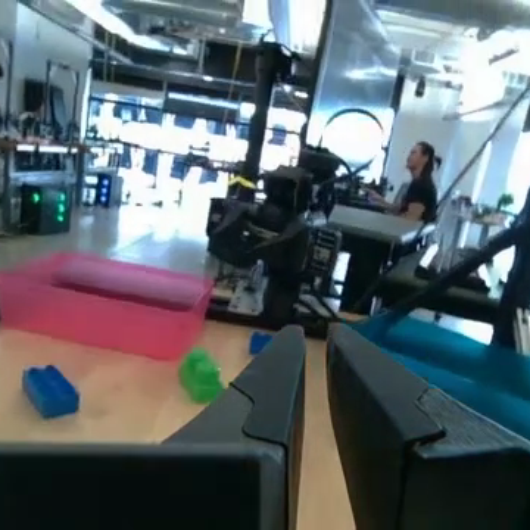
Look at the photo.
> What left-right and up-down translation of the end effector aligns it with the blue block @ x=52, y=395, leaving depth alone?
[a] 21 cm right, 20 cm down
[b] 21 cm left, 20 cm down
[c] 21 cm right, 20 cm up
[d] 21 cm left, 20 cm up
b
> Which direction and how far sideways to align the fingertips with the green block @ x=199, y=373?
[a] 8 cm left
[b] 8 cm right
a
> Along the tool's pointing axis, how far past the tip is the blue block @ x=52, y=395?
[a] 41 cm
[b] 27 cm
b
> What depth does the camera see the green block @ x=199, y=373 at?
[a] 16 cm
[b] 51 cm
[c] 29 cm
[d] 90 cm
b
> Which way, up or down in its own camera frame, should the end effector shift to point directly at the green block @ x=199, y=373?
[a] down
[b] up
a
